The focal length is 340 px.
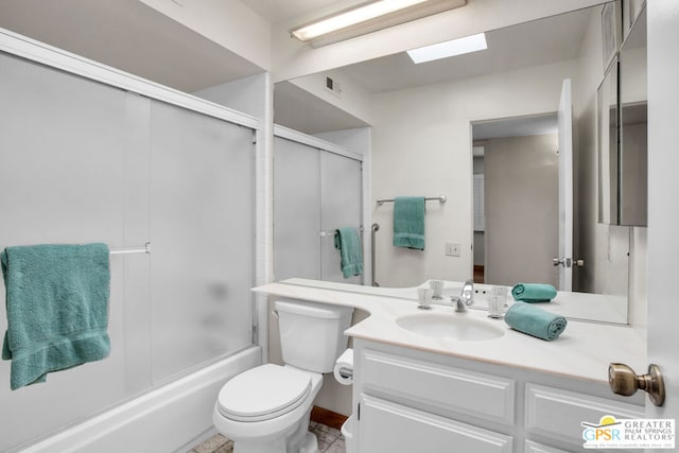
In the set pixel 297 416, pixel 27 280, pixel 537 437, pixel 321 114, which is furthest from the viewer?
pixel 321 114

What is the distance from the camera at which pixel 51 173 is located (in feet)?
4.31

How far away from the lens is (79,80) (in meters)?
1.39

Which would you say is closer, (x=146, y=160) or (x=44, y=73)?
(x=44, y=73)

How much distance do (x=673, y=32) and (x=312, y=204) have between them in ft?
6.06

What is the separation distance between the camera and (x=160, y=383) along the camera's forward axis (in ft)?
5.53

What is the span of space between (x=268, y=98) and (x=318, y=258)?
3.49 feet

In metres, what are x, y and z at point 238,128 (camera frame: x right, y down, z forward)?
(-0.62, -0.60, 2.11)

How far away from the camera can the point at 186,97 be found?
1.78 meters

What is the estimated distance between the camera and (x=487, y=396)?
107 cm

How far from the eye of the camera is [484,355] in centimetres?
107

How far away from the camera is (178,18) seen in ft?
5.29

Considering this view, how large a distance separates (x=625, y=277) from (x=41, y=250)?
2.13 m

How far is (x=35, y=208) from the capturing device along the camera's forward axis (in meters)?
1.27

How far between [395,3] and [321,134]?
791 mm

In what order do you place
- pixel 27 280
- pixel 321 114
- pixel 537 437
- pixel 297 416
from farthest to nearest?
pixel 321 114
pixel 297 416
pixel 27 280
pixel 537 437

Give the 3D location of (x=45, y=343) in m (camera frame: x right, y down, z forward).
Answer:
(-1.05, 0.42, 1.23)

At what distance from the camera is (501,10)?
154 cm

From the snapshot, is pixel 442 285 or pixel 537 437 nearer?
pixel 537 437

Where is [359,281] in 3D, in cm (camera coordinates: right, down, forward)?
(11, 31, 195)

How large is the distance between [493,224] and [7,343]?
74.5 inches

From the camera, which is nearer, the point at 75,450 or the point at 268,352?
the point at 75,450

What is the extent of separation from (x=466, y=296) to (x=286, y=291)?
0.95m
